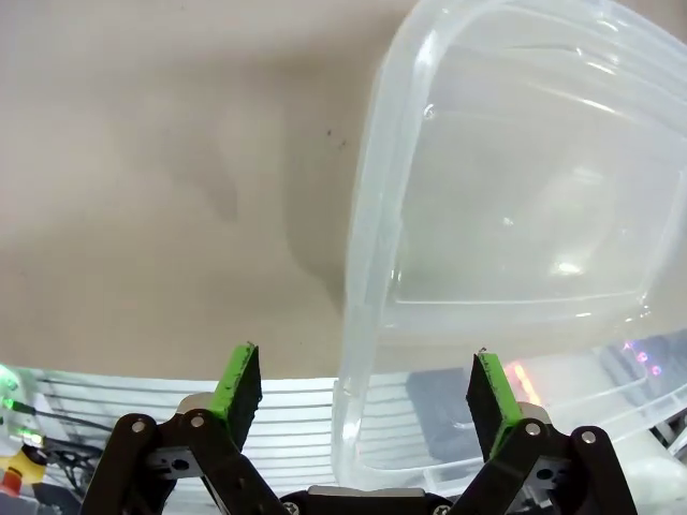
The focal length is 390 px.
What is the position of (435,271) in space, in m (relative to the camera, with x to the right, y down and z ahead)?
(0.053, 0.005, 0.221)

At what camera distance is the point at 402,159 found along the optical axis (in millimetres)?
183

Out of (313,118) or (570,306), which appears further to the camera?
(570,306)

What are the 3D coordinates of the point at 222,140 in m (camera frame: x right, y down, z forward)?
(-0.055, -0.056, 0.164)

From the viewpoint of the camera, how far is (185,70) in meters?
0.144

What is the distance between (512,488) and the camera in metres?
0.073

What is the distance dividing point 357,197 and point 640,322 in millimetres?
314

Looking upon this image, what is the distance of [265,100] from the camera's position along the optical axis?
15.8cm

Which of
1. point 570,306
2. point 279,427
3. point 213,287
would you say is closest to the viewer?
point 213,287

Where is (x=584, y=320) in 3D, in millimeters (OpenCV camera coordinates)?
(196, 46, 273)

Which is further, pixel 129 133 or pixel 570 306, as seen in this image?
pixel 570 306

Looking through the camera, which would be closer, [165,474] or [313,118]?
[165,474]

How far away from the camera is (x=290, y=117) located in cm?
16.4

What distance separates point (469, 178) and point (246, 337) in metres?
0.155

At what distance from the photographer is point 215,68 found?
147 millimetres

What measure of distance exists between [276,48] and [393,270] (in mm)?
129

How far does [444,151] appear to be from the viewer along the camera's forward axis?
185mm

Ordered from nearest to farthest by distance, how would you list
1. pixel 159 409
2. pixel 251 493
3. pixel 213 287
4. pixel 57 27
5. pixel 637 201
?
pixel 251 493, pixel 57 27, pixel 213 287, pixel 637 201, pixel 159 409

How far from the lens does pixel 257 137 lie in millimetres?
166

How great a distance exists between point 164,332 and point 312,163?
13.1cm

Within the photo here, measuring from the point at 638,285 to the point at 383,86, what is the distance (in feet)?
0.911

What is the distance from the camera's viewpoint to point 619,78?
6.85 inches

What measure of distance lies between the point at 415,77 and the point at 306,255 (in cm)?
10.4
